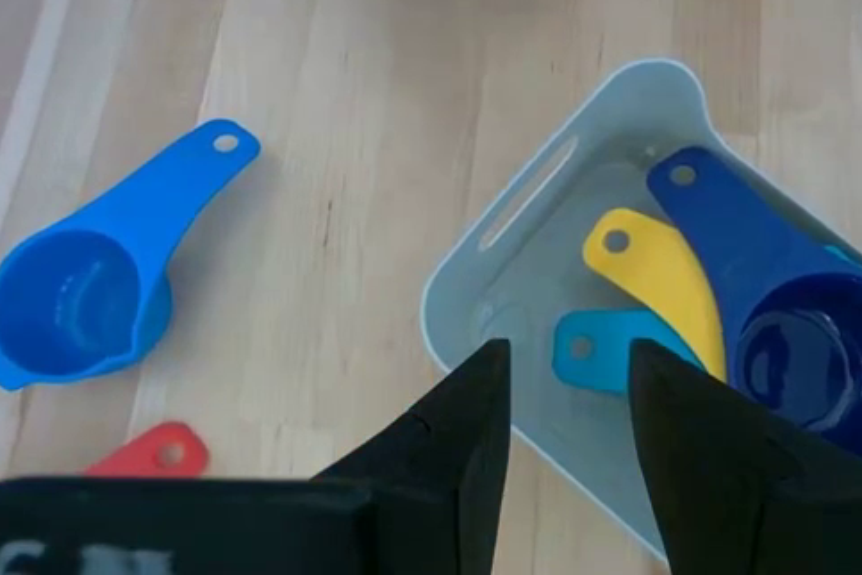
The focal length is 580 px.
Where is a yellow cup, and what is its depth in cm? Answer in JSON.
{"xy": [663, 281], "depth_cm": 21.9}
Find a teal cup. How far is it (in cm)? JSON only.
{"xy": [598, 352], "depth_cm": 22.2}
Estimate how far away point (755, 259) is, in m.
0.212
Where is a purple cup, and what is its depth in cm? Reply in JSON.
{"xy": [814, 352], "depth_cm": 23.5}
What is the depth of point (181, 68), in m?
0.293
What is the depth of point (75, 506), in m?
0.035
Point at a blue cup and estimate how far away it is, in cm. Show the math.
Location: (91, 281)
Edges: (87, 204), (165, 324)
Size in the image = √((165 − 87)² + (324 − 204)²) = 143 px
Real size ≈ 5.9 cm
Distance from the camera = focal length × real size / size in the image = 580 × 5.9 / 143 = 23.9 cm
